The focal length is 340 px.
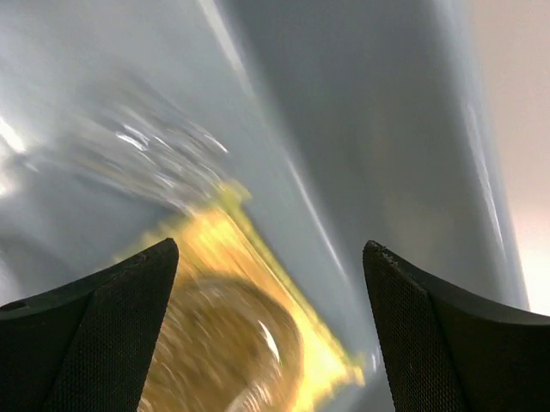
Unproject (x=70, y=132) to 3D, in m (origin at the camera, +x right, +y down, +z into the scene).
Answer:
(-0.120, -0.040, 0.190)

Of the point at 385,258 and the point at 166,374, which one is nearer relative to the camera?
the point at 385,258

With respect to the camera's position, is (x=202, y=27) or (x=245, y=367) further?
(x=245, y=367)

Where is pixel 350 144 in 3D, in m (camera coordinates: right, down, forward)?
(0.050, -0.044, 0.251)

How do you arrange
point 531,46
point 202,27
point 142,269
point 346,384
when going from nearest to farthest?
1. point 142,269
2. point 531,46
3. point 202,27
4. point 346,384

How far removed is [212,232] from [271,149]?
0.08 meters

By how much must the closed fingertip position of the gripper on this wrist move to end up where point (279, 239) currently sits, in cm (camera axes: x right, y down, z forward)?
(0.3, 1.0, 12.8)

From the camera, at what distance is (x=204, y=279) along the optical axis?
23.2 cm

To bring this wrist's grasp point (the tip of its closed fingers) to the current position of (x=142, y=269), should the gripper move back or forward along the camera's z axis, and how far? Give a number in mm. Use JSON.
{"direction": "back", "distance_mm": 37}

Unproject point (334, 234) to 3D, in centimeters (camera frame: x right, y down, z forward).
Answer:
(4.8, 2.9, 31.4)

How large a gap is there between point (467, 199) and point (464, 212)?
0.01 m

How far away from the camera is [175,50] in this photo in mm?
220

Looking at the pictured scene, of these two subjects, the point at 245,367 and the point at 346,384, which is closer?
the point at 245,367

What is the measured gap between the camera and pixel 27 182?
0.590 ft

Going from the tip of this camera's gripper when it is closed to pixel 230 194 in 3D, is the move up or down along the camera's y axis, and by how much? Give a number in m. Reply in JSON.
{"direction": "up", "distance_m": 0.026}

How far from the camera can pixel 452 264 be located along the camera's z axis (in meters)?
0.26

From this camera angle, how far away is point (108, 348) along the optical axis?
91 mm

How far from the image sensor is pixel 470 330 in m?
0.06

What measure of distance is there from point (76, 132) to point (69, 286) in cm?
13.2

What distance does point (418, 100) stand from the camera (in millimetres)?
207

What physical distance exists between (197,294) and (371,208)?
15.6 centimetres

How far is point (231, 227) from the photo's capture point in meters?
0.24

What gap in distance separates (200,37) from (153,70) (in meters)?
0.04

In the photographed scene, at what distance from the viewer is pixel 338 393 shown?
0.32m

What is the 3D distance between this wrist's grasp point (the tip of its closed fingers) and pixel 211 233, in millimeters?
94

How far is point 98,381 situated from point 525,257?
34.7 centimetres

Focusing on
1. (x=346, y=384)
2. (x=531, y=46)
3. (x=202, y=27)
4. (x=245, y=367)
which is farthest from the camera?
(x=346, y=384)
